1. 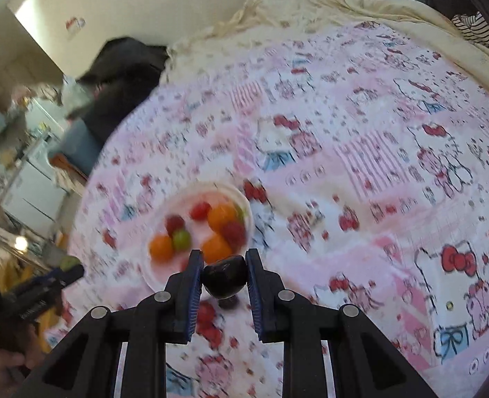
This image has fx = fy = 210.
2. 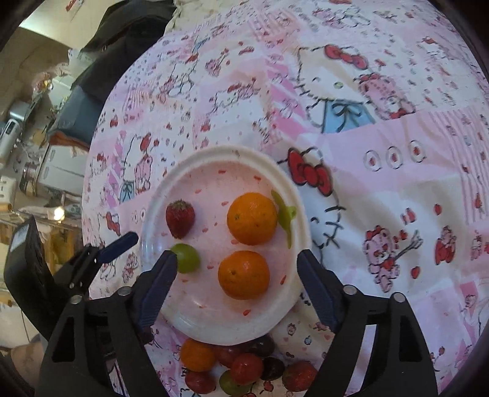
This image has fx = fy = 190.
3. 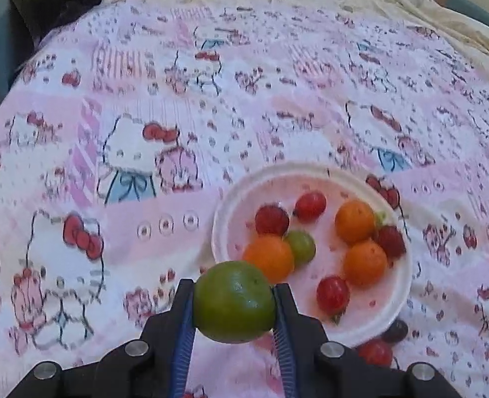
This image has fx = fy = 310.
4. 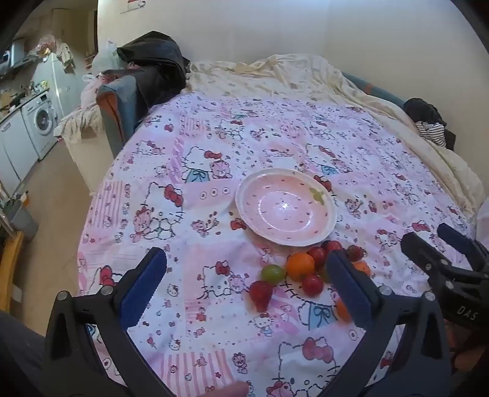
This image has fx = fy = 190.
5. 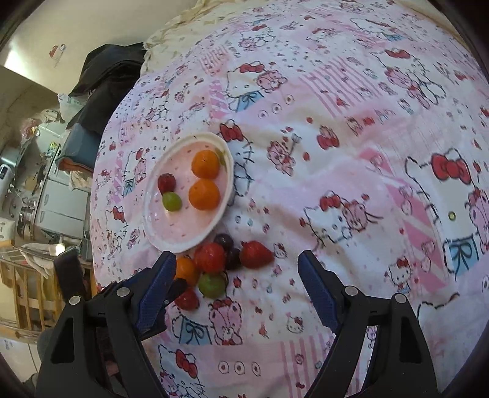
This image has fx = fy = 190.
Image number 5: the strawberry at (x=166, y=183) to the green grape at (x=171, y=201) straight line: 1.5 inches.
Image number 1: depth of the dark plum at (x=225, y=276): 4.2 inches.
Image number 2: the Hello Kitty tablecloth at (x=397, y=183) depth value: 4.0 inches.
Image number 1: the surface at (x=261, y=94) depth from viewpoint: 18.0 inches.
